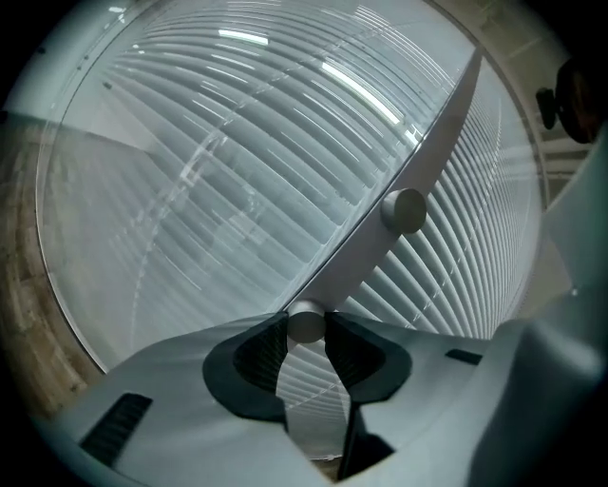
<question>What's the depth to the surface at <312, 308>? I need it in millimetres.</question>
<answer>98 mm</answer>
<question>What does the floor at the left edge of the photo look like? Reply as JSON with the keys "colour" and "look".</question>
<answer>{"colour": "brown", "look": "wood"}</answer>
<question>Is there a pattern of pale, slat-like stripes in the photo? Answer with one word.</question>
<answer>Yes</answer>
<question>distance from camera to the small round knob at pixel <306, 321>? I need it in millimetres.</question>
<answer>96 mm</answer>
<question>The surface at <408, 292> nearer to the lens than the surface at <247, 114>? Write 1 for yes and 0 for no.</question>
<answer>0</answer>
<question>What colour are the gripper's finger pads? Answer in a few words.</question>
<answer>Black</answer>
